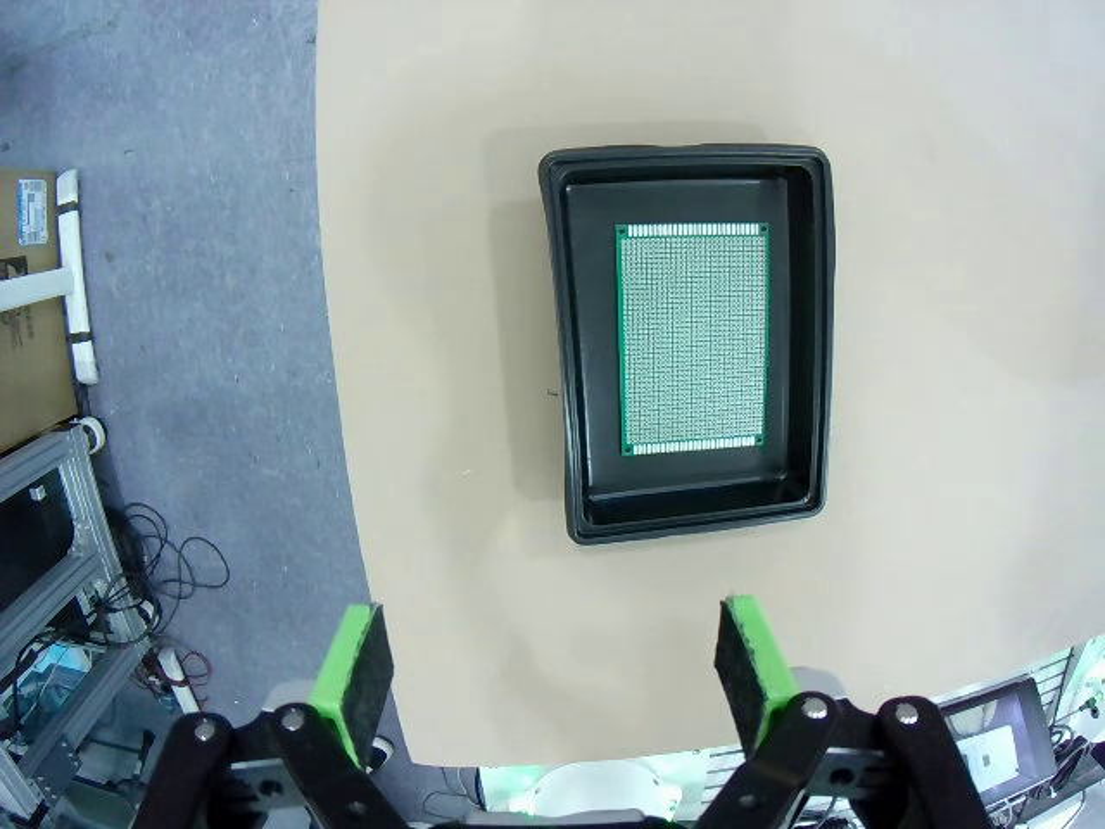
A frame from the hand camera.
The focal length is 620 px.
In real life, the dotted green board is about 4.7 inches long.
